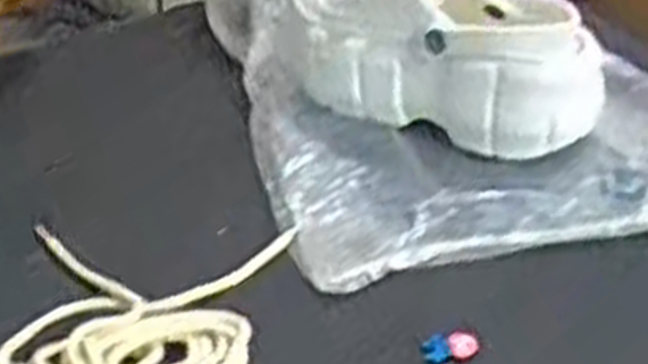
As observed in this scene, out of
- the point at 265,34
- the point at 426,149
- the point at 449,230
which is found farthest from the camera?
the point at 265,34

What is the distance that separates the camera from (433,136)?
834 mm

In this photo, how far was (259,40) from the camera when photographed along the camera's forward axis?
3.055 ft

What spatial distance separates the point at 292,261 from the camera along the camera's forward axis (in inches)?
28.98

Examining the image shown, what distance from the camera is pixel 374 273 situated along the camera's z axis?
2.376ft

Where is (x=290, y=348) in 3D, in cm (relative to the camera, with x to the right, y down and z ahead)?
(-1.8, 9.0, 67.0)

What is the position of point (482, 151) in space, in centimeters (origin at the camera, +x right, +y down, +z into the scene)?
(10.3, -2.0, 81.1)

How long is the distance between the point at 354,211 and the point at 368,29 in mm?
140

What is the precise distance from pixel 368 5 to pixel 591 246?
0.230 meters

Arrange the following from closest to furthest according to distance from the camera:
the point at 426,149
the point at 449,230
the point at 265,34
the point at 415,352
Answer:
the point at 415,352, the point at 449,230, the point at 426,149, the point at 265,34

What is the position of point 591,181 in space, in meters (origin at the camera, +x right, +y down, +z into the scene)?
(0.168, -0.001, 0.778)

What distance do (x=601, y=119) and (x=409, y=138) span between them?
0.129 metres

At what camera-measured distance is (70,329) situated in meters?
0.699

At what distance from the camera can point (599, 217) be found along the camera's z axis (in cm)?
73.2

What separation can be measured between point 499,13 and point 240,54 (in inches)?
8.28

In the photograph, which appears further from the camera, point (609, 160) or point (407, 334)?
point (609, 160)

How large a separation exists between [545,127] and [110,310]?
291mm

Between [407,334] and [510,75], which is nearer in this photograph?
[407,334]

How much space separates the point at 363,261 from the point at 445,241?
0.050 metres

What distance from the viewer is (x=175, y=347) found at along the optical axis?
67.7cm

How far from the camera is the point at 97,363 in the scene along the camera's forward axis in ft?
2.152

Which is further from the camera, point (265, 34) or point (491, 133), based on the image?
point (265, 34)

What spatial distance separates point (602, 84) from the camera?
79.8cm
